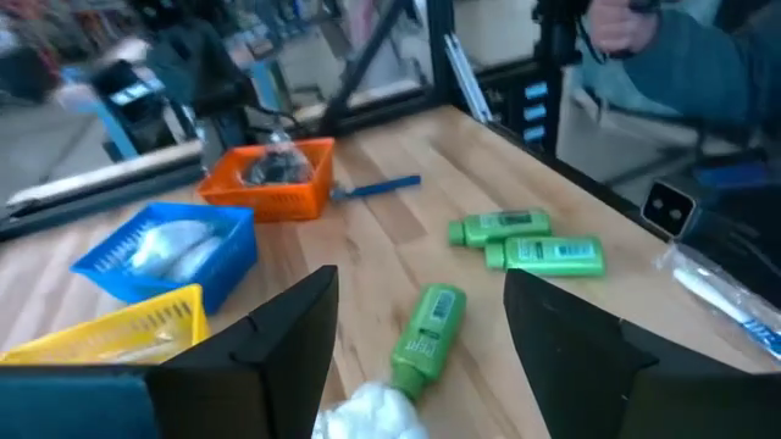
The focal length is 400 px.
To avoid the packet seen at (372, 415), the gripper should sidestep right.
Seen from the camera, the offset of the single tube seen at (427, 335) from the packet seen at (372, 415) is 39mm right, 40mm up and 42mm forward.
